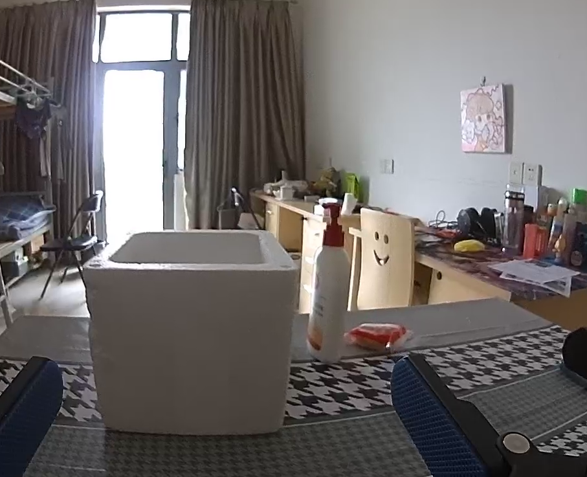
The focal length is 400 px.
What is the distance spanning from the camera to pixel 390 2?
7.291ft

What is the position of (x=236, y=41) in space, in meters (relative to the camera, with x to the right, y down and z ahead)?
(-0.514, -1.997, 3.670)

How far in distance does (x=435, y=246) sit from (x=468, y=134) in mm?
735

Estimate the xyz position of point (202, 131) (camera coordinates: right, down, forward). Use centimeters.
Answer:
(-86.7, -104.5, 371.8)

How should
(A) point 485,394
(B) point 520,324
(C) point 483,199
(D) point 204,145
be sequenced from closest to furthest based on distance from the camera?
(A) point 485,394 < (B) point 520,324 < (C) point 483,199 < (D) point 204,145

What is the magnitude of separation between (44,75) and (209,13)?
178.1 cm

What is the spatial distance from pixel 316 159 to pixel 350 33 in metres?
1.257

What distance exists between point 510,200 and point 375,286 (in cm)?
60.5

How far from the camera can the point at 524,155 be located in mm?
1412

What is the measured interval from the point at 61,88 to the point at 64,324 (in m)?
3.630

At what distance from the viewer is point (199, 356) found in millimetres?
310

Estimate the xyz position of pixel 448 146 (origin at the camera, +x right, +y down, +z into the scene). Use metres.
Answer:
(0.804, -0.461, 1.902)

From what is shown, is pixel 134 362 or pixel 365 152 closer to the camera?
pixel 134 362

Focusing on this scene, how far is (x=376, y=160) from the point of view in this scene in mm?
2623

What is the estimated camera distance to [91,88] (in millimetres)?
3330

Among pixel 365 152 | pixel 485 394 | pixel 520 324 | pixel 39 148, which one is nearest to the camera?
pixel 485 394

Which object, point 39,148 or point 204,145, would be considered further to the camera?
point 204,145

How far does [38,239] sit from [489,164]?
340.6 cm

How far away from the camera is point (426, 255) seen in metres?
1.192

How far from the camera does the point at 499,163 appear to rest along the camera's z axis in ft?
5.118

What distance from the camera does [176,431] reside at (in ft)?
1.051

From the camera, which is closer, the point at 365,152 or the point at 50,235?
the point at 365,152

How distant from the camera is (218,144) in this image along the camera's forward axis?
378.2cm
